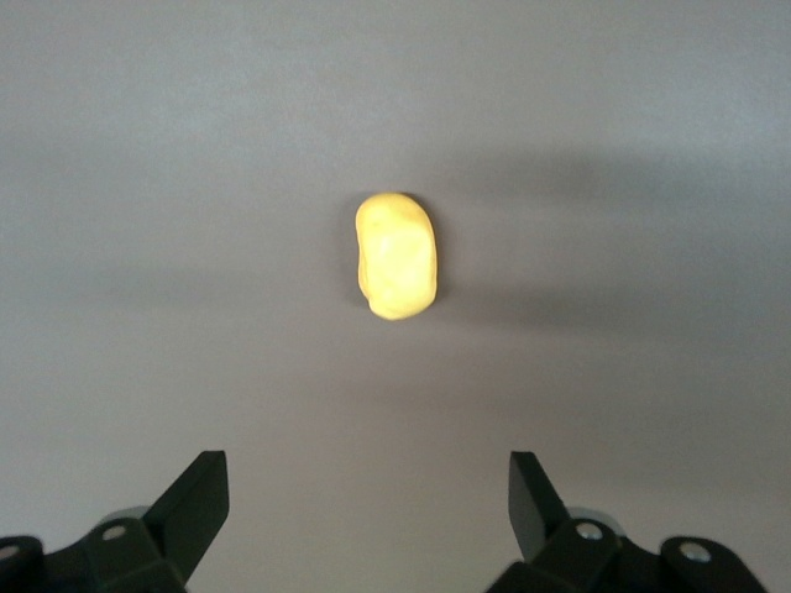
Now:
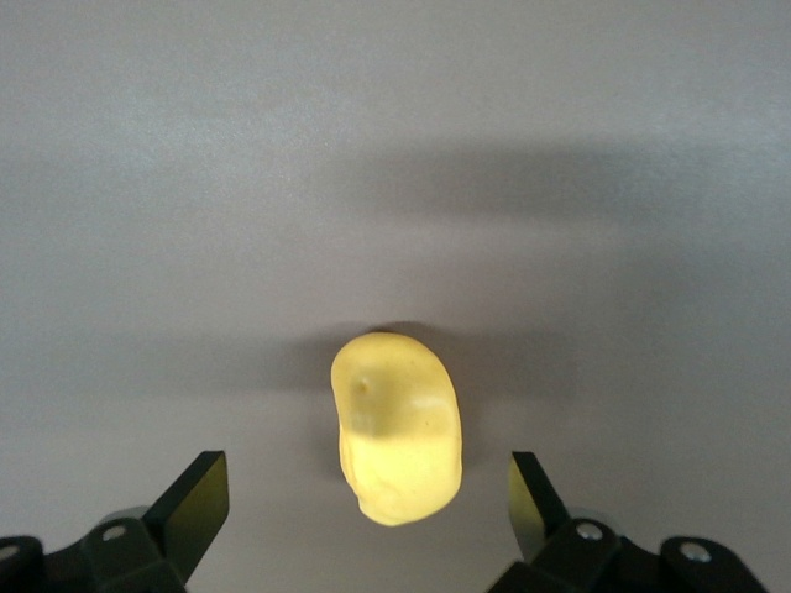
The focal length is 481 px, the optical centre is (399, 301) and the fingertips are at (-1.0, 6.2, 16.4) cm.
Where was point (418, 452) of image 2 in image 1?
[408, 264]
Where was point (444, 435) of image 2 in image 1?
[425, 256]
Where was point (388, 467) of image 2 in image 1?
[389, 271]
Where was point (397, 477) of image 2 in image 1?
[394, 278]
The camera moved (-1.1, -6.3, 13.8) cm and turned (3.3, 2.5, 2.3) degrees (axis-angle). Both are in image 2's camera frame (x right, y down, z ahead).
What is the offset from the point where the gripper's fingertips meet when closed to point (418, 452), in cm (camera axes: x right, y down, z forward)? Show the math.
Same point in image 1: (408, 264)
Lens distortion: small
With the camera's turn undone = (408, 264) rotated by (-3.3, -2.5, -2.3) degrees = (386, 292)
Disparity in y = 292 - 452 = -160 px
Pixels from centre = 292 - 301 = -9 px
Depth = (focal length * move down - pixels from centre * move ahead) / disparity = (481 * (-6.3) - (-9) * 13.8) / (-160) = (-3030.3 - (-124.2)) / (-160) = -2906.1 / (-160) = 18.2 cm
Right of the camera = (x - centre x) * depth / focal length = (418 - 399) * 18.2 / 481 = 0.7 cm
Down from the camera = (y - centre y) * depth / focal length = (452 - 301) * 18.2 / 481 = 5.7 cm
Offset = (right, down, depth) - fingertips = (0.7, 5.7, 18.2) - (-1.0, 6.2, 16.4) = (1.7, -0.5, 1.8) cm
Between the fingers? no
